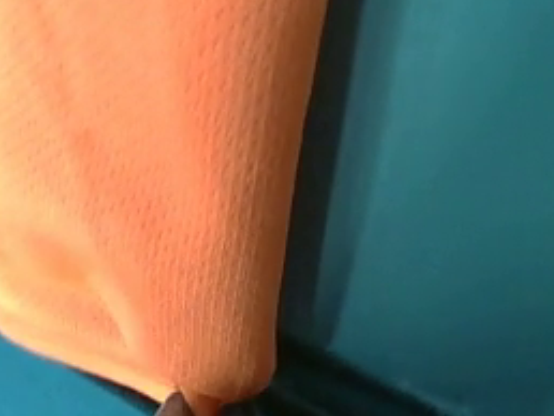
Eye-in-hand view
### What's the range from the camera to pixel (x=224, y=198)? Tell me briefly.
That's 4.2 inches.

### How far off is pixel (x=179, y=206) from whoever took this picture? Tell me briefly.
The depth is 4.5 inches.

### I need to know which is nearer the camera, pixel (x=452, y=43) or pixel (x=132, y=254). Tell me briefly.
The closer one is pixel (x=452, y=43).

### What's the length of the vector from pixel (x=396, y=224) to pixel (x=224, y=198)? Tell me briefly.
approx 0.9 inches

### Range to pixel (x=129, y=365)? Tell me briefly.
Somewhere near 5.6 inches.

### So how far away from us is pixel (x=396, y=224) in this picture? Tell me briefly.
Estimated at 3.7 inches.

